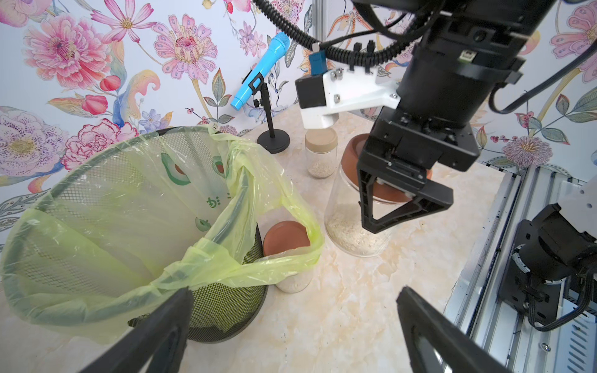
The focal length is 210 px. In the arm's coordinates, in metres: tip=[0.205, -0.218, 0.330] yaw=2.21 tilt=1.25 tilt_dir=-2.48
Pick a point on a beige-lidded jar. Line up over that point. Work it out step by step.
Beige-lidded jar: at (320, 155)
Where the gripper would land: below the picture
Error right in the picture ~ 0.044 m
Error up in the picture ~ 0.380 m
Picture right, in the arm's axes = (cos(yaw), sin(yaw)) = (cos(2.21), sin(2.21)) = (-0.597, 0.803)
Picture up, in the arm's axes = (-sin(yaw), cos(yaw)) = (-0.803, -0.597)
Move = error right * picture right + error up * picture up = 0.044 * (-0.597, 0.803) + 0.380 * (-0.803, -0.597) = (-0.331, -0.192) m
New position = tip + move = (0.205, -0.218) + (-0.331, -0.192) = (-0.126, -0.410) m
Length of the move = sqrt((-0.331)**2 + (-0.192)**2) = 0.383 m
Lined up before moving (within 0.02 m)? 0.383 >= 0.02, so no
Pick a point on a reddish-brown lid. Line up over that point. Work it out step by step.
Reddish-brown lid: at (285, 238)
Where the gripper would land: below the picture
Error right in the picture ~ -0.032 m
Error up in the picture ~ 0.152 m
Picture right, in the arm's axes = (cos(yaw), sin(yaw)) = (cos(2.21), sin(2.21)) = (-0.597, 0.803)
Picture up, in the arm's axes = (-sin(yaw), cos(yaw)) = (-0.803, -0.597)
Move = error right * picture right + error up * picture up = -0.032 * (-0.597, 0.803) + 0.152 * (-0.803, -0.597) = (-0.103, -0.116) m
New position = tip + move = (0.205, -0.218) + (-0.103, -0.116) = (0.102, -0.334) m
Length of the move = sqrt((-0.103)**2 + (-0.116)**2) = 0.155 m
Lined up before moving (within 0.02 m)? 0.155 >= 0.02, so no
